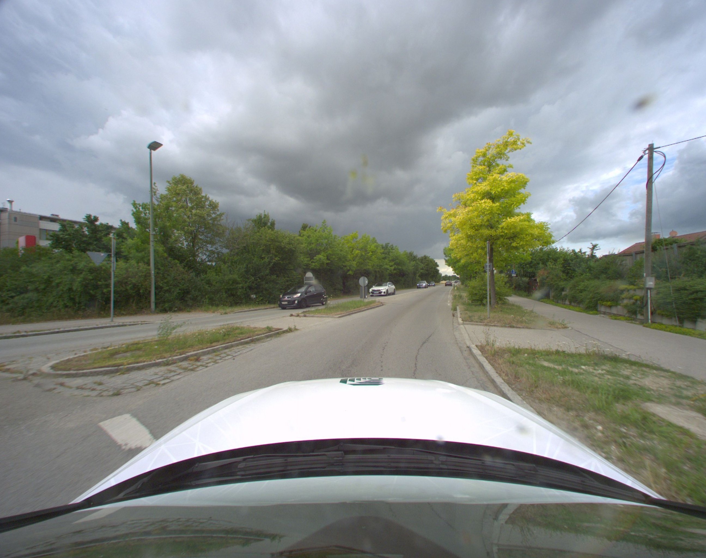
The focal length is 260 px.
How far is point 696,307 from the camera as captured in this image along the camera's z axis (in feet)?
26.3

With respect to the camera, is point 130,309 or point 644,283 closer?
point 644,283

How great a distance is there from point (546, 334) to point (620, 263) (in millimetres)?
12846

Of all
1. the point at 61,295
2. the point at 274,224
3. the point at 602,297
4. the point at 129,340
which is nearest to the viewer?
the point at 129,340

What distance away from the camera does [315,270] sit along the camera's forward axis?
26392 millimetres

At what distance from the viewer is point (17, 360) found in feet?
16.5

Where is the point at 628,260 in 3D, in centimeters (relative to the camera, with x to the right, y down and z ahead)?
(1574, -96, 1537)

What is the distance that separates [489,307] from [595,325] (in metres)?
3.65

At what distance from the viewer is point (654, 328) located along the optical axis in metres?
8.18

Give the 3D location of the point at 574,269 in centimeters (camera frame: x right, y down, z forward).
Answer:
(1507, -52, 1841)

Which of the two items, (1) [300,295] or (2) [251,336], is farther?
(1) [300,295]

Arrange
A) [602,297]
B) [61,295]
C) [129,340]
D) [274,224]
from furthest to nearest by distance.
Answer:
[274,224]
[602,297]
[61,295]
[129,340]

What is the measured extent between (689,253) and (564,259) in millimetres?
9990

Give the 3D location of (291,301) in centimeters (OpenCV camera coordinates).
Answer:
(-390, 139, 1551)

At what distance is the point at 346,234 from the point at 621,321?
22596 millimetres

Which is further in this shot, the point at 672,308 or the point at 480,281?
the point at 480,281

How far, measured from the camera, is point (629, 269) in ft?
43.9

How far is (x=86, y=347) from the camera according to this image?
6.02 m

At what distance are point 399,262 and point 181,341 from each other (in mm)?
47726

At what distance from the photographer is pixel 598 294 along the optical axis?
549 inches

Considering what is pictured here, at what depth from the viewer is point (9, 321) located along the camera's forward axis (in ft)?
32.8

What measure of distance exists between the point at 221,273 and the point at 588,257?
960 inches

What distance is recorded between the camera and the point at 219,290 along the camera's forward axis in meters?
16.1
